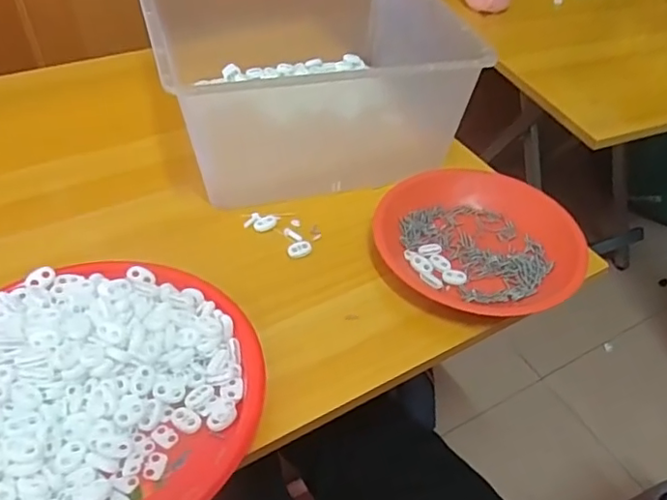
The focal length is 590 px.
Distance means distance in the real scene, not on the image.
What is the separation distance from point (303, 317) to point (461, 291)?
14.3 centimetres

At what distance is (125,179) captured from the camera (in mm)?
627

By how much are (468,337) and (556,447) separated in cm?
56.6

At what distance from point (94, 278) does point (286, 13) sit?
58.7 cm

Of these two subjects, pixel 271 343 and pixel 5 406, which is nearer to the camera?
pixel 5 406

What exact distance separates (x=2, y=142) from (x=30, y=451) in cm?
41.3

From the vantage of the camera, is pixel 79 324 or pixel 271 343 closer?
pixel 79 324

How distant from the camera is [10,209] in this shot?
0.591 meters

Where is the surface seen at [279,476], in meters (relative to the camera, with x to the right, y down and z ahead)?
(-0.056, 0.240, 0.620)

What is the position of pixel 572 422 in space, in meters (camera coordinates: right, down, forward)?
(0.399, 0.287, 0.944)

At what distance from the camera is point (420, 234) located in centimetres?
55.9

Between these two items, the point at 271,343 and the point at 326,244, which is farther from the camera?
the point at 326,244

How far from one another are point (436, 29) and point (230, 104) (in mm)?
239

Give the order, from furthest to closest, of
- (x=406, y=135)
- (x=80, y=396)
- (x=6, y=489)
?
(x=406, y=135) > (x=80, y=396) > (x=6, y=489)

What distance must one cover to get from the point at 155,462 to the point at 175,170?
324 millimetres

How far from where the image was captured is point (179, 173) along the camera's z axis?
2.040 feet

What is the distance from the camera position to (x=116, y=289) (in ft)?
1.515

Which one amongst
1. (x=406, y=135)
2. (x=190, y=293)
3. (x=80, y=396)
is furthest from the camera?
(x=406, y=135)

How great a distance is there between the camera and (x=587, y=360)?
104.2cm

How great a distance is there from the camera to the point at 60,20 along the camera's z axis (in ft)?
2.915

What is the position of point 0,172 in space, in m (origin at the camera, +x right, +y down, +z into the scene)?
(-0.337, -0.078, 0.632)

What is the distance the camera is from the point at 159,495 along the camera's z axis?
0.379m

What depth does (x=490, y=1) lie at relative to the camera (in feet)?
2.855
